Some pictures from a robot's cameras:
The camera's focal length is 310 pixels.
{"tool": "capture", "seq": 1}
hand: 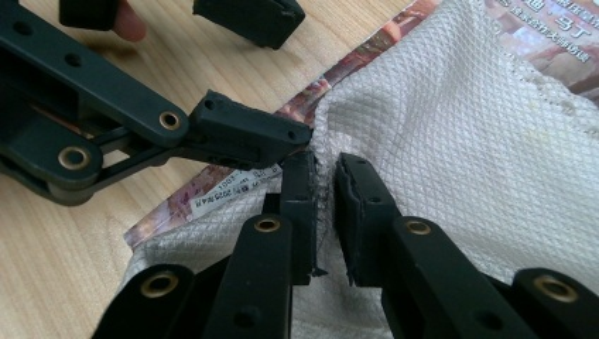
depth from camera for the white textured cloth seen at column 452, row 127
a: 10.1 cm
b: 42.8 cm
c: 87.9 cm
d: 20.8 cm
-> a
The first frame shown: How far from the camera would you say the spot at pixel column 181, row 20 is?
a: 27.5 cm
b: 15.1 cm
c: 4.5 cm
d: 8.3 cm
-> b
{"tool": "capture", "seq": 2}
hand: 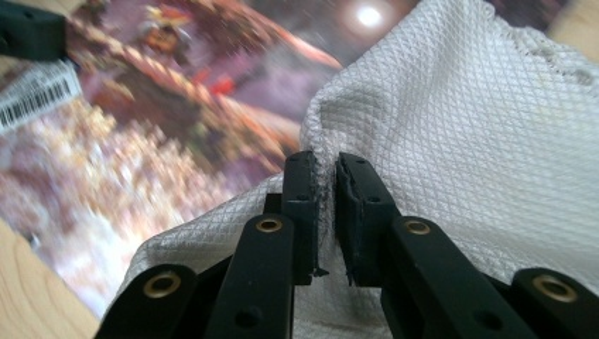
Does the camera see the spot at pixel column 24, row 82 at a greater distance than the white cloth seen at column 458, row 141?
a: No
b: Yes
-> b
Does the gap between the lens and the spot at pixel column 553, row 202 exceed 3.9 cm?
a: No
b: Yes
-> b
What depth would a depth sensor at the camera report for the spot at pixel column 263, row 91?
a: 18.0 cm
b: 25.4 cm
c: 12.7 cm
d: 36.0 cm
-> c
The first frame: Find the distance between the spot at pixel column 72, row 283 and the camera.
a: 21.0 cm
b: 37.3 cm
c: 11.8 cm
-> c
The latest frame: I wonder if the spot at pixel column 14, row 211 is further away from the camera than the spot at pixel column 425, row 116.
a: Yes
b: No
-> a
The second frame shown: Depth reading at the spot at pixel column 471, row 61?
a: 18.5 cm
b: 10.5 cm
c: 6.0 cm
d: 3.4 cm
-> b
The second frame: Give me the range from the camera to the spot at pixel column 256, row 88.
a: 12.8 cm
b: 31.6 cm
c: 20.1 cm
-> a
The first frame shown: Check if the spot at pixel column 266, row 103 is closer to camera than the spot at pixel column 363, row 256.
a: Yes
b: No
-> b
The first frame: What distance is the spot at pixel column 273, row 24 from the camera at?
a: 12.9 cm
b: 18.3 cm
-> a
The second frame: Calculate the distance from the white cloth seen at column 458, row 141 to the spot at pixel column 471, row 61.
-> 3.0 cm
